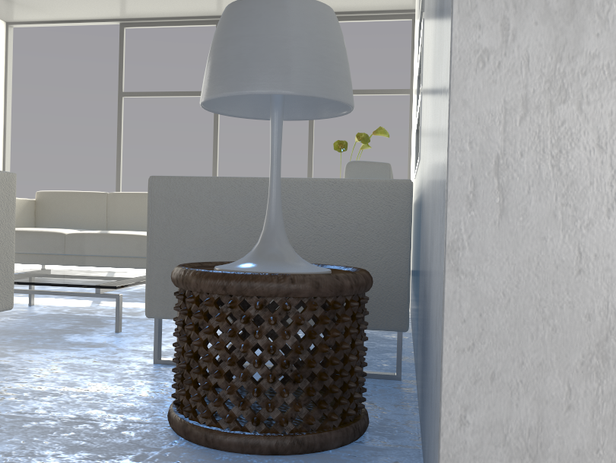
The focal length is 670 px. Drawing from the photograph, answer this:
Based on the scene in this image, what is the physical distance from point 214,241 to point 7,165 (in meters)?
5.81

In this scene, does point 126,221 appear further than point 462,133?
Yes

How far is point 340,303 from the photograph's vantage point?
137 centimetres

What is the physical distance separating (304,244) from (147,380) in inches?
23.3

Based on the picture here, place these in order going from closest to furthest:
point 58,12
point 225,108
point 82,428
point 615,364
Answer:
point 615,364
point 82,428
point 225,108
point 58,12

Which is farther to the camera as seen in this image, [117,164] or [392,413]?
[117,164]

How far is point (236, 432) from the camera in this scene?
1319 millimetres

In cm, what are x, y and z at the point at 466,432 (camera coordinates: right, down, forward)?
(20, 25, 85)

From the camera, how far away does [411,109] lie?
6.44 metres

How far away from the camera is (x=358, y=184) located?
77.4 inches

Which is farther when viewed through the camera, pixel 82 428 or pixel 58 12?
pixel 58 12

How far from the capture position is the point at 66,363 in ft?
6.80

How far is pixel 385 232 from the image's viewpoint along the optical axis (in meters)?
1.96

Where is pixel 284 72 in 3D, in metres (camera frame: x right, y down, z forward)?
(-0.05, -0.32, 1.36)

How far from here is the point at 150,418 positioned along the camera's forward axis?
153 cm

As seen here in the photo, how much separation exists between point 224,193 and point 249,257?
0.57m

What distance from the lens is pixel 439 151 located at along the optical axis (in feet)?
3.44

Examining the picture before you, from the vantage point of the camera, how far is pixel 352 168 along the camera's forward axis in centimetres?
205

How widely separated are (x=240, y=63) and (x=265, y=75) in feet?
0.20

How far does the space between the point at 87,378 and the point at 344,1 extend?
506 centimetres

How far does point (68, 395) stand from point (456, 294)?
121 centimetres

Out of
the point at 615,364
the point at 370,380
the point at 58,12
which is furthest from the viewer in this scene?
the point at 58,12

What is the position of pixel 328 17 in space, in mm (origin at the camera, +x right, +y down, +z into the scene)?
(44, -456, 1439)
